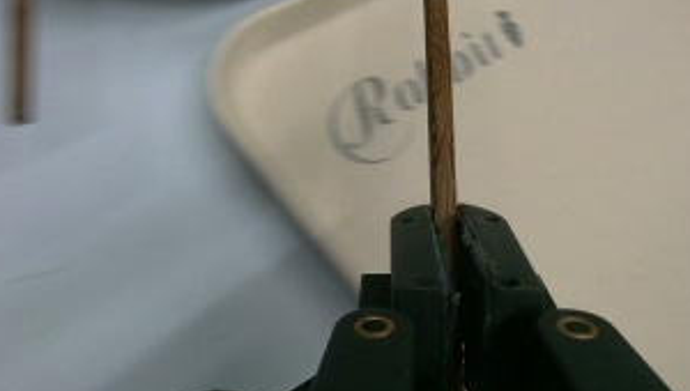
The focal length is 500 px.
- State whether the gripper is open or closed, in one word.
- Closed
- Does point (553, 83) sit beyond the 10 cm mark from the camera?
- Yes.
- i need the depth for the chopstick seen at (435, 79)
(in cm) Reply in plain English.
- Around 11.5 cm.
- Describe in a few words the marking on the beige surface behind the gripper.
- Dark, decorative lettering
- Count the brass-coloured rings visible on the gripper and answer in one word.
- Two
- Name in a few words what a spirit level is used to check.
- Whether a surface is level
